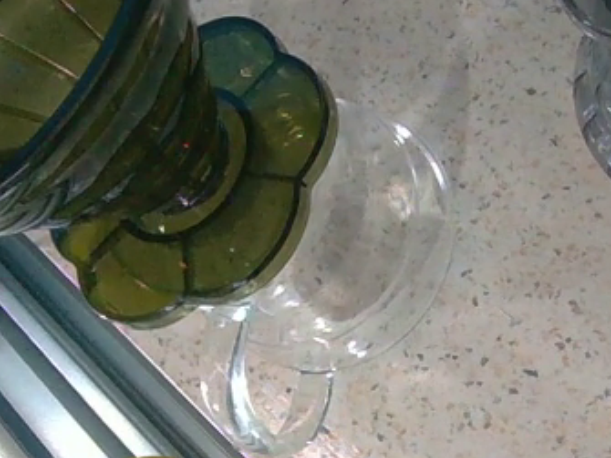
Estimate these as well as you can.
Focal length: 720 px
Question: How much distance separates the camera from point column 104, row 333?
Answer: Roughly 35.3 cm

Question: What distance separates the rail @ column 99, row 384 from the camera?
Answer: Roughly 34.7 cm

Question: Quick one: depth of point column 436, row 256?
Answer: Roughly 27.9 cm

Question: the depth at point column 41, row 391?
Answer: Roughly 36.3 cm

